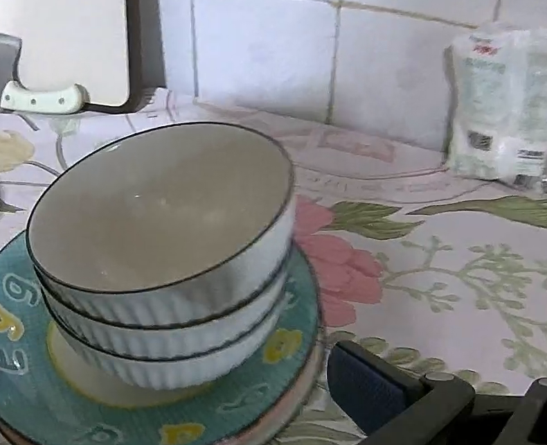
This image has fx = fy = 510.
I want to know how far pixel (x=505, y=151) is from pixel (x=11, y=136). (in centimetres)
48.6

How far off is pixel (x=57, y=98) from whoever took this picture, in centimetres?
51.5

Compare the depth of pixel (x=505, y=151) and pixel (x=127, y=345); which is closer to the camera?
pixel (x=127, y=345)

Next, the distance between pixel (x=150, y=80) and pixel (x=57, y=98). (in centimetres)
11.0

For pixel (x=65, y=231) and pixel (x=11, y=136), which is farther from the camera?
pixel (x=11, y=136)

